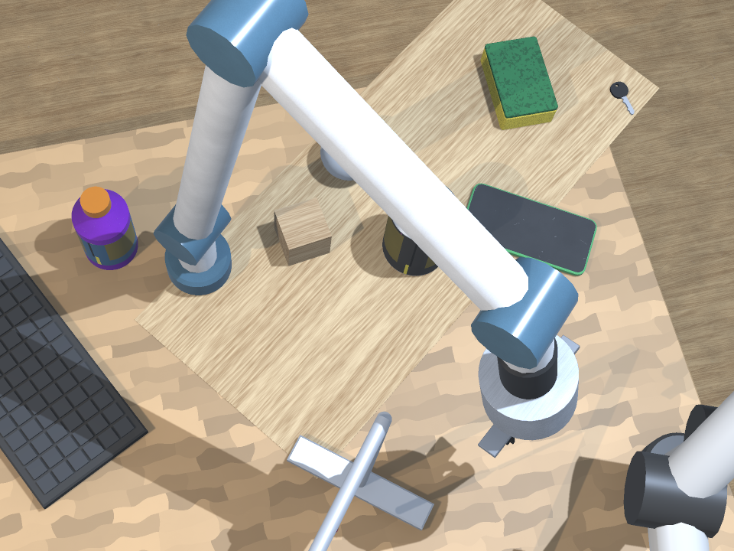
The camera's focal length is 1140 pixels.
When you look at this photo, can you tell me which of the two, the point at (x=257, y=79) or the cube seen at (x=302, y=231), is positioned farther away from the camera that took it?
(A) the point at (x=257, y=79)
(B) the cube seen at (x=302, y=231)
(B)
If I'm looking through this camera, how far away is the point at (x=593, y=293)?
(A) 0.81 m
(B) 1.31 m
(B)
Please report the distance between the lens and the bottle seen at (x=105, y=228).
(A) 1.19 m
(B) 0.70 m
(A)
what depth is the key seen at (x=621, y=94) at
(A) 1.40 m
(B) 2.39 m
(A)
